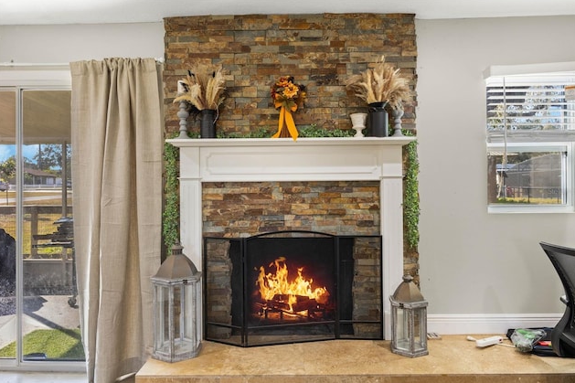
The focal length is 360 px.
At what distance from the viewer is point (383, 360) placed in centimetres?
209

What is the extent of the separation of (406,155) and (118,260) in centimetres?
204

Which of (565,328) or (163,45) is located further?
(163,45)

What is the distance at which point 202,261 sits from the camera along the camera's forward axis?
244 cm

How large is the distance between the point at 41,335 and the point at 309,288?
197 centimetres

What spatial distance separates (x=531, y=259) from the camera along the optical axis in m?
2.50

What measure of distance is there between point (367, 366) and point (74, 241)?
2.04m

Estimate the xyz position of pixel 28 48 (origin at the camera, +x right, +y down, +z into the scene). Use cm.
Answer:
(-181, -100, 255)

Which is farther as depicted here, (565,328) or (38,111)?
(38,111)

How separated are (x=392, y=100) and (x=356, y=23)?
0.60 metres

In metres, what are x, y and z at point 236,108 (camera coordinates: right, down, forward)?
(-0.35, -0.57, 2.48)

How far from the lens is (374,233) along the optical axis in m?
2.45

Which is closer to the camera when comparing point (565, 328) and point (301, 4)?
point (565, 328)

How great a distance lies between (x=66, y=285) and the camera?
2.63 meters

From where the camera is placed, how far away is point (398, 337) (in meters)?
2.22

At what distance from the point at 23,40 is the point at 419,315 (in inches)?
126

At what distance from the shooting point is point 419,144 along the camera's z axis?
2.50 meters

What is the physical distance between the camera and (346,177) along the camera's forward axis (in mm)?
2417

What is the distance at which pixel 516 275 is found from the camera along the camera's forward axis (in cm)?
250

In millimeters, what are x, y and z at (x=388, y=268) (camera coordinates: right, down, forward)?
(668, 505, 2400)

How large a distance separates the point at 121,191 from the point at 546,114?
2960 mm
